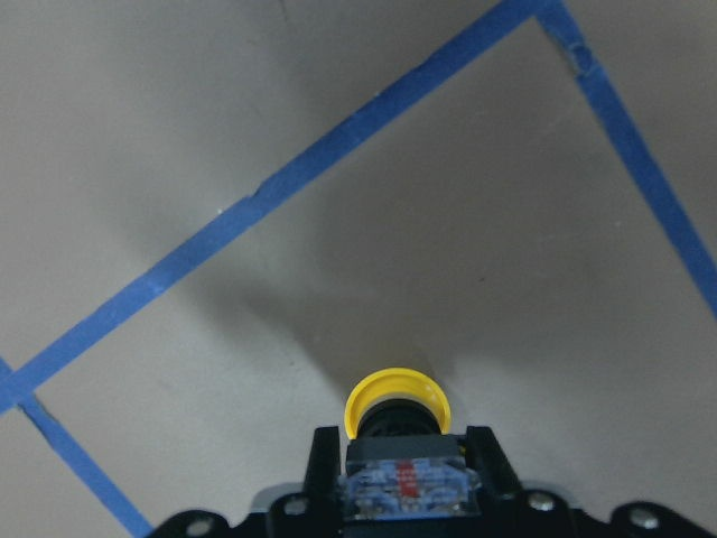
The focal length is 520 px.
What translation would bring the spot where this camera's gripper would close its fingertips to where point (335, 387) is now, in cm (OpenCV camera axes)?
(-2.3, -1.2, 4.5)

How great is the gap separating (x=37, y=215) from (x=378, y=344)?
0.14m

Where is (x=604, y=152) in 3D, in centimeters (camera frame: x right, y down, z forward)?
(8.8, -4.3, 18.8)

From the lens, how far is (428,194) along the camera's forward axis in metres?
0.19

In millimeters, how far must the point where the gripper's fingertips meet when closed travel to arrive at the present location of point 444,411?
39

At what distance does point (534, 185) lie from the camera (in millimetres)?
190

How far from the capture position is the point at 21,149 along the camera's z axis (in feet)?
0.61

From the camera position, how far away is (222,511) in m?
0.22

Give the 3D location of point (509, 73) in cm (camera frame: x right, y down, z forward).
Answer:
(5.2, -6.9, 18.2)

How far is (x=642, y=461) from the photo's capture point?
0.21m

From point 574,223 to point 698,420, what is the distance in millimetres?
99

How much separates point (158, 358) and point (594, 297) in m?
0.17

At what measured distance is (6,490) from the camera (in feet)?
0.70

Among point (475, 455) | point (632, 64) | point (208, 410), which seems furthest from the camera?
point (208, 410)

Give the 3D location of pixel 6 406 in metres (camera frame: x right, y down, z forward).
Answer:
(-0.141, 0.054, 0.206)

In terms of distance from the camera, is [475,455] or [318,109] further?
[318,109]

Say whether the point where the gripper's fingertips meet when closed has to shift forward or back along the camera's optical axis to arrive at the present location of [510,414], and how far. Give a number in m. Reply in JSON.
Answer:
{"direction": "forward", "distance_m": 0.048}

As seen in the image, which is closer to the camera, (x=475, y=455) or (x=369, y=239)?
(x=475, y=455)

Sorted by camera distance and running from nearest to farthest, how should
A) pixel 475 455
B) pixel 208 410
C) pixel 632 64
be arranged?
1. pixel 475 455
2. pixel 632 64
3. pixel 208 410

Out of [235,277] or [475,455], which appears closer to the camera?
[475,455]

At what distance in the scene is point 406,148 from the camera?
0.615 feet

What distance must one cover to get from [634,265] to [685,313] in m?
0.03

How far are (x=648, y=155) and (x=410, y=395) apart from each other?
12.3 centimetres

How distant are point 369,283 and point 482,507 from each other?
9.2 centimetres

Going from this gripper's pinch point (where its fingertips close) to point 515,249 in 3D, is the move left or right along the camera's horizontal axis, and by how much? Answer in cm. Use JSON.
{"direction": "right", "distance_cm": 4.5}

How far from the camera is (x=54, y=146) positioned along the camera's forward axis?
0.611 ft

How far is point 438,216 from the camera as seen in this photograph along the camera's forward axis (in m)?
0.19
